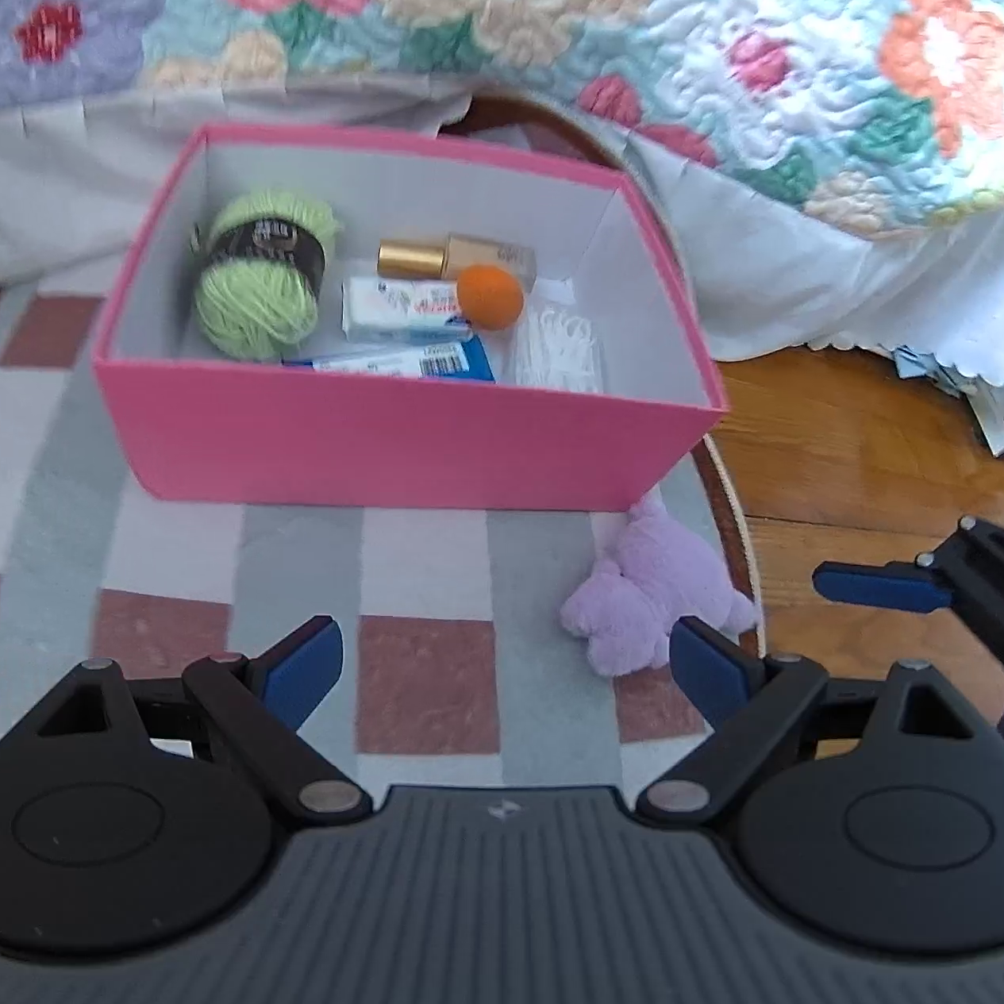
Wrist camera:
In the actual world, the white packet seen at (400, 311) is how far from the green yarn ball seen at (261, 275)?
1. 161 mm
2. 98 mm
2.

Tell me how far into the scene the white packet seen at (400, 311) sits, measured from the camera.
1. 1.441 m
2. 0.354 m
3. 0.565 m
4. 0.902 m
2.

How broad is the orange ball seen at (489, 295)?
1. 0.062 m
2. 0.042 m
2.

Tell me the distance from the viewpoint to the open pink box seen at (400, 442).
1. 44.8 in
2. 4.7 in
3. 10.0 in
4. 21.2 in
3.

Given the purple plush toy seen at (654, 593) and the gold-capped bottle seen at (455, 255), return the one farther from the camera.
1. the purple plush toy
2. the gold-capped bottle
2.

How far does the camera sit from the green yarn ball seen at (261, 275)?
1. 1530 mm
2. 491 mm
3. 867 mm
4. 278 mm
4.

